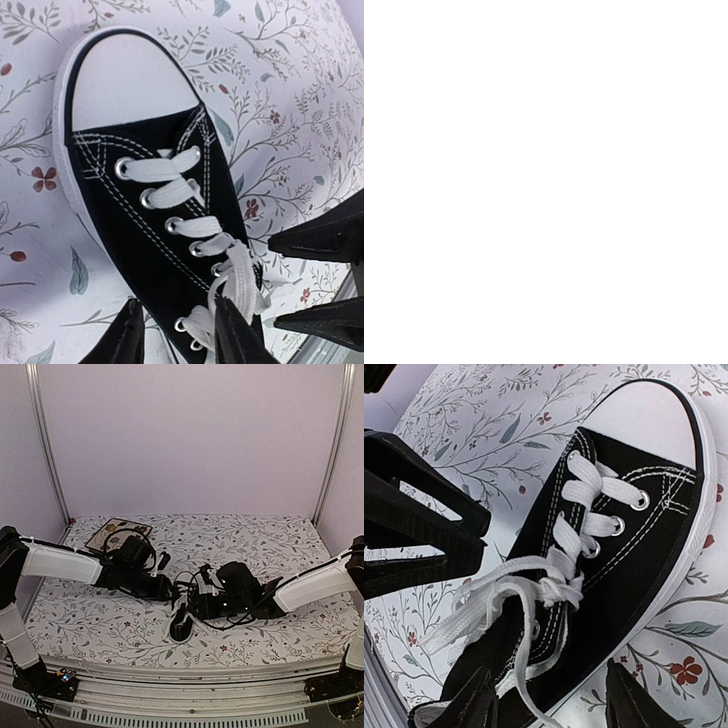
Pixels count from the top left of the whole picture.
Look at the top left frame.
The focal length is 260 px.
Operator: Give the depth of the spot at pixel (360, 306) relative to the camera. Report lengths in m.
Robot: 0.097 m
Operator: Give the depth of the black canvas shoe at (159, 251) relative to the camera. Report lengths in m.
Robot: 0.116 m
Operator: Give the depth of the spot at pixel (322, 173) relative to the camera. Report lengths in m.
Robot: 0.262 m
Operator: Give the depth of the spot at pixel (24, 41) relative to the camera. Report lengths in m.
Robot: 0.113 m
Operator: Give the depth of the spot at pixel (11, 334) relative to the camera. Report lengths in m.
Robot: 0.100 m
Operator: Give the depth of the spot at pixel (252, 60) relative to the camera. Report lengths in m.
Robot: 0.210 m
